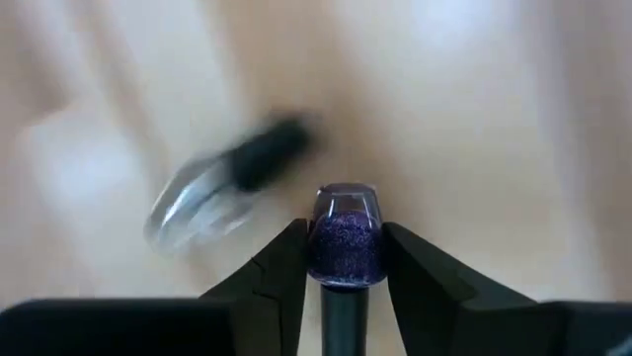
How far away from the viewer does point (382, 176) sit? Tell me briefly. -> Roughly 95 millimetres.
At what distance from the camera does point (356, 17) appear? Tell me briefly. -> Estimated at 86 millimetres.
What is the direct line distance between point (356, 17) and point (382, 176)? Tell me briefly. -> Best guess: 45 millimetres.
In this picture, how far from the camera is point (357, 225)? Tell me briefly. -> Somewhere near 85 millimetres.
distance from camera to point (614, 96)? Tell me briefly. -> 85 millimetres from the camera.
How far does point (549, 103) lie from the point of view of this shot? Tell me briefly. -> Around 87 millimetres.
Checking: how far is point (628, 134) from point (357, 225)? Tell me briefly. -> I'd say 78 millimetres.
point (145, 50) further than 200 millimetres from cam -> no
